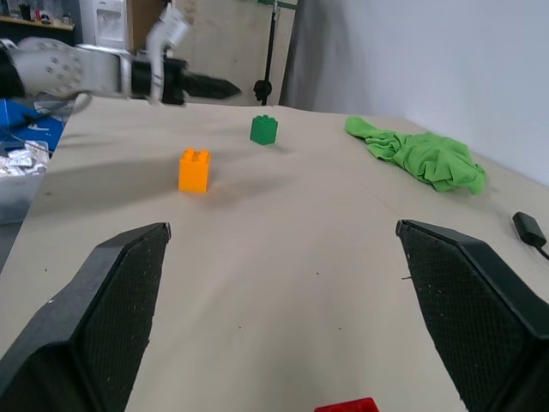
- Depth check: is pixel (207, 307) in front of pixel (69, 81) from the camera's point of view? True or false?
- True
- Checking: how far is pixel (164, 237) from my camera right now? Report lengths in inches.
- 4.0 in
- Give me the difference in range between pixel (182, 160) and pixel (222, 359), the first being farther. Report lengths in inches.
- 6.1 in
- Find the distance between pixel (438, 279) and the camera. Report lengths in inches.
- 3.2 in
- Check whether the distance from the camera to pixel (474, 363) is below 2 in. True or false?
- False
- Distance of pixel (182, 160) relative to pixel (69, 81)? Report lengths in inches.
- 5.5 in
